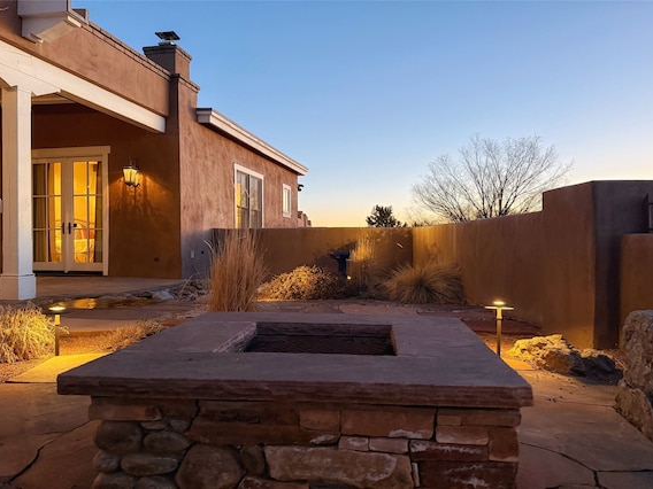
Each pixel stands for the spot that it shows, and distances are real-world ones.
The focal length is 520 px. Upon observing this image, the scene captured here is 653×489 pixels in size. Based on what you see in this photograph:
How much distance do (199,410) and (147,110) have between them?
24.5 ft

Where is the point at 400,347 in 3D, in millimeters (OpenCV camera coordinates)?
(314, 436, 2204)

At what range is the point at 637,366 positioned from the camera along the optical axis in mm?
2576

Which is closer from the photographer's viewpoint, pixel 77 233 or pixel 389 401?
pixel 389 401

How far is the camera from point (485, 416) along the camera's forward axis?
158 centimetres

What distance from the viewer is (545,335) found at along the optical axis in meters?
4.66

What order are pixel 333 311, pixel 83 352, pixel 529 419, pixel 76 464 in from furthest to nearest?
pixel 333 311 > pixel 83 352 > pixel 529 419 > pixel 76 464

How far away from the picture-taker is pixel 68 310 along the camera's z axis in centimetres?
568

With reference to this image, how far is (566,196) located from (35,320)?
172 inches

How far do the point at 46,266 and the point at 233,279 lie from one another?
599 centimetres

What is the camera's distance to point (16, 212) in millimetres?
5526

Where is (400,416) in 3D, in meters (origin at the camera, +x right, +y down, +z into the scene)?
(0.23, 0.53, 1.59)

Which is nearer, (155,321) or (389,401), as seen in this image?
(389,401)

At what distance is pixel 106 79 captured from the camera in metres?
7.03

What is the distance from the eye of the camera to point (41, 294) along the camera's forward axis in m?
6.06

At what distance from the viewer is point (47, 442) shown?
2.23 m

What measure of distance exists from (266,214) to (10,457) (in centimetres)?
1166

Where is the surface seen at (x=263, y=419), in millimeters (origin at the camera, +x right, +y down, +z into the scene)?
(-198, 553, 1627)

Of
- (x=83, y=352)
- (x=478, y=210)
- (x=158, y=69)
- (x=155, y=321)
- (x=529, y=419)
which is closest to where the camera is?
(x=529, y=419)

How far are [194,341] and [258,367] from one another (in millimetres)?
643

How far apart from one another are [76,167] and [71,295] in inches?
148

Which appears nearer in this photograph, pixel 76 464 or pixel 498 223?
pixel 76 464

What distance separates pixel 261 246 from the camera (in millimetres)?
10168
